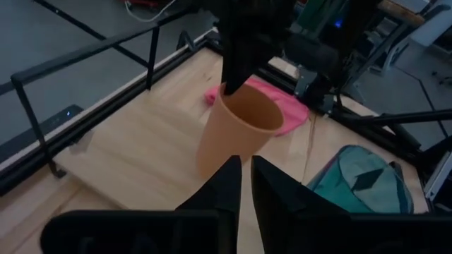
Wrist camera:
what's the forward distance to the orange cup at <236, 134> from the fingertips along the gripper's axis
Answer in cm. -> 13.5
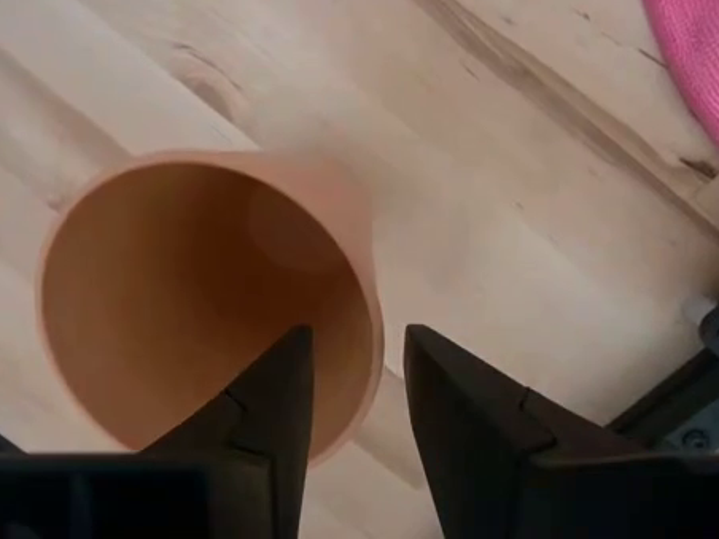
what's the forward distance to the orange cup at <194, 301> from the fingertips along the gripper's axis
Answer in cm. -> 7.0
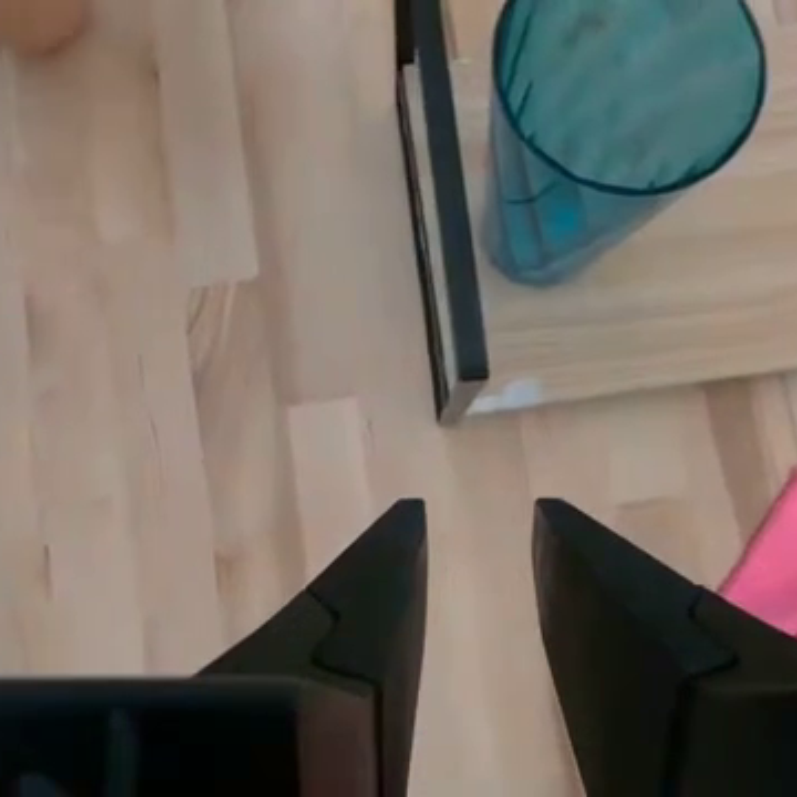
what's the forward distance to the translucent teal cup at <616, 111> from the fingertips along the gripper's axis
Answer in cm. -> 24.7
